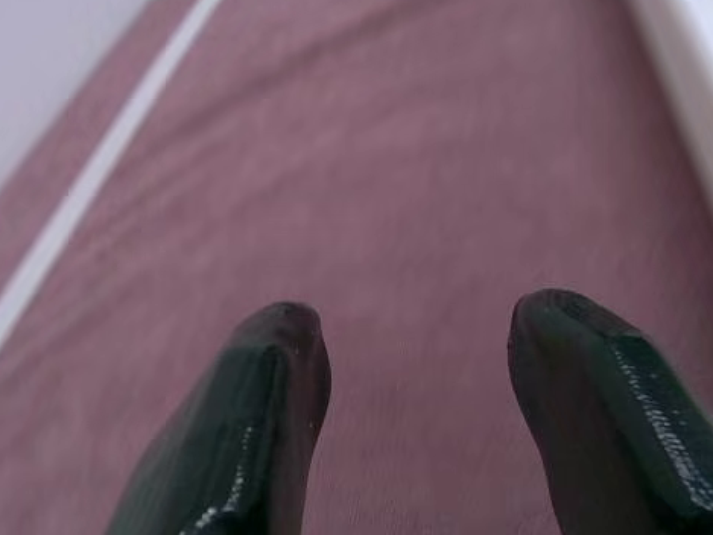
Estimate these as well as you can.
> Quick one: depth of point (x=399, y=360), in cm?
19.9 centimetres.
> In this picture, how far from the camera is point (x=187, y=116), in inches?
15.8 inches.
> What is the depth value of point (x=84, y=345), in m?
0.280 metres.
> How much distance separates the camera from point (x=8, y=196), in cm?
38.7 centimetres.
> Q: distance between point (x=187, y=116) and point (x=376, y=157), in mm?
171 millimetres.
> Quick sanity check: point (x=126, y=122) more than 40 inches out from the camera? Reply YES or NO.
NO.
